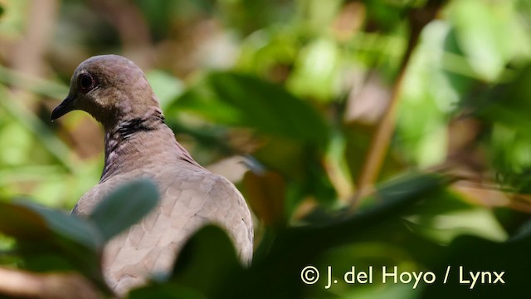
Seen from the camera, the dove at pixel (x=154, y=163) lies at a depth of 0.681 m.
